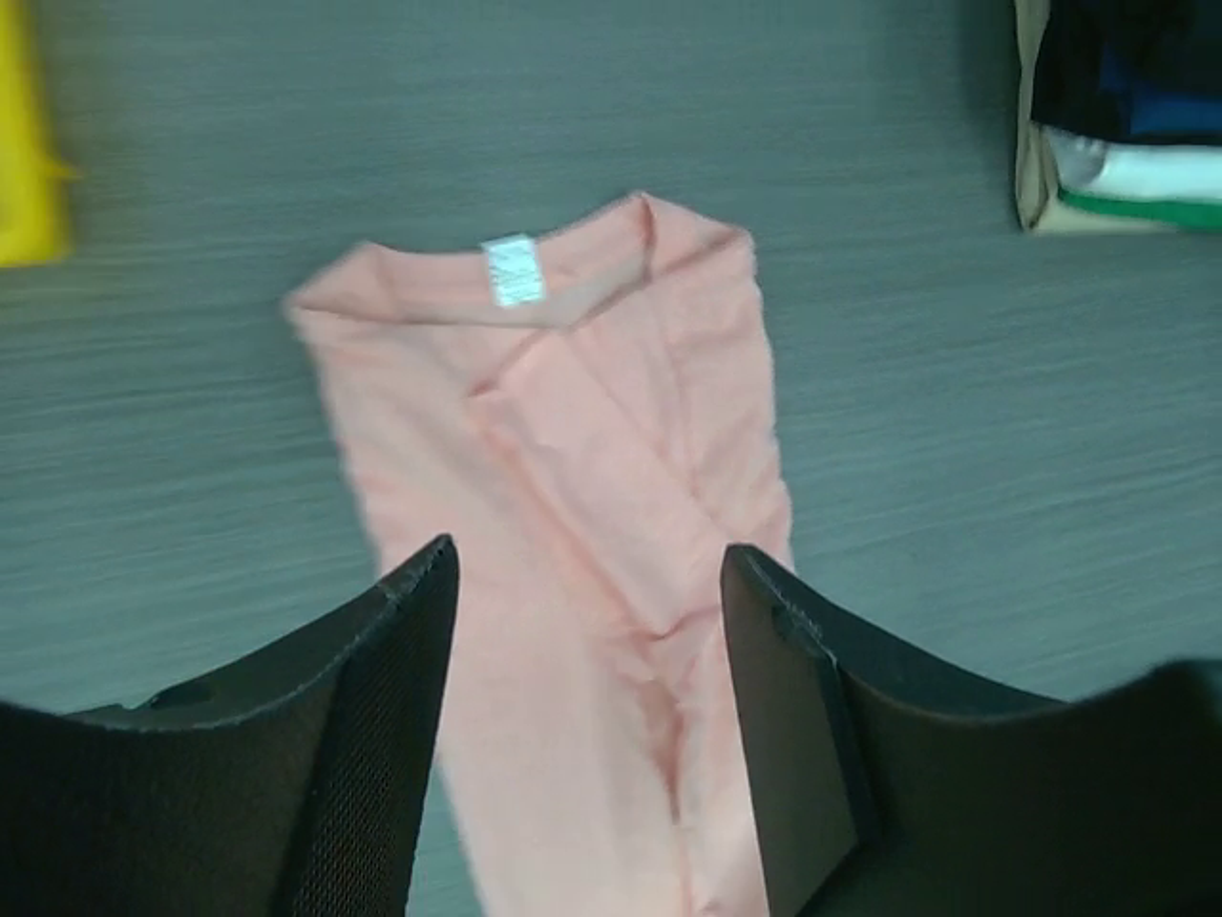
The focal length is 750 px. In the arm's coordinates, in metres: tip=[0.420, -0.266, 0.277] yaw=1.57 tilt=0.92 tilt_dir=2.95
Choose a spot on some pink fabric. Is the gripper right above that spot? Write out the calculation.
Pink fabric: at (583, 430)
Where the gripper would land: (479, 506)
Error right in the image ≈ 0.057 m
Error up in the image ≈ 0.042 m
Image right, in the arm's axes = (cos(yaw), sin(yaw)) = (cos(1.57), sin(1.57)) = (0.001, 1.000)
Image up, in the arm's axes = (-sin(yaw), cos(yaw)) = (-1.000, 0.001)
Move = error right * image right + error up * image up = 0.057 * (0.001, 1.000) + 0.042 * (-1.000, 0.001) = (-0.042, 0.057) m
Target = tip + move = (0.420, -0.266) + (-0.042, 0.057) = (0.378, -0.209) m
Length of the move = sqrt((-0.042)^2 + 0.057^2) = 0.071 m
Lined up (within 0.02 m)? 0.071 >= 0.02, so no
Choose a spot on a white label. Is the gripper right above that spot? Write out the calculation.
White label: at (516, 276)
Where the gripper would land: (479, 506)
Error right in the image ≈ 0.019 m
Error up in the image ≈ 0.126 m
Image right, in the arm's axes = (cos(yaw), sin(yaw)) = (cos(1.57), sin(1.57)) = (0.001, 1.000)
Image up, in the arm's axes = (-sin(yaw), cos(yaw)) = (-1.000, 0.001)
Move = error right * image right + error up * image up = 0.019 * (0.001, 1.000) + 0.126 * (-1.000, 0.001) = (-0.126, 0.019) m
Target = tip + move = (0.420, -0.266) + (-0.126, 0.019) = (0.294, -0.247) m
Length of the move = sqrt((-0.126)^2 + 0.019^2) = 0.127 m
Lined up (within 0.02 m)? 0.127 >= 0.02, so no
